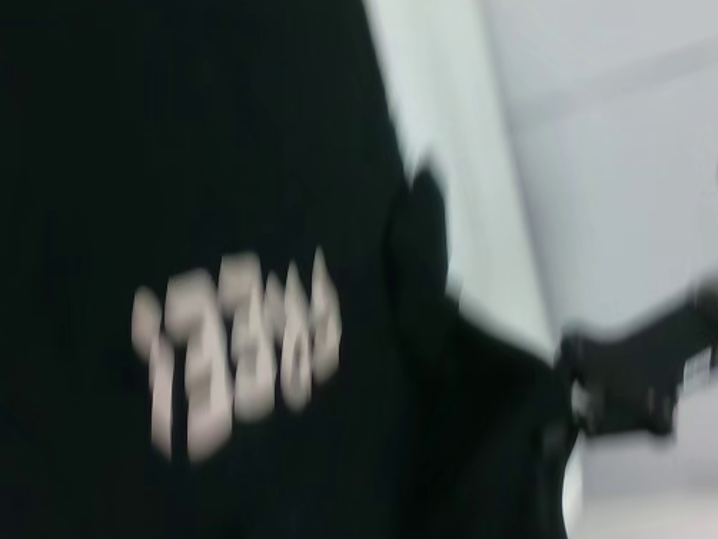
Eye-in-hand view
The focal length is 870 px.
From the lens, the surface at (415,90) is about 0.640 meters away.
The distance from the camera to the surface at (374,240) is 0.508 meters.
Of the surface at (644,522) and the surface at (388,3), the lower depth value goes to the surface at (388,3).
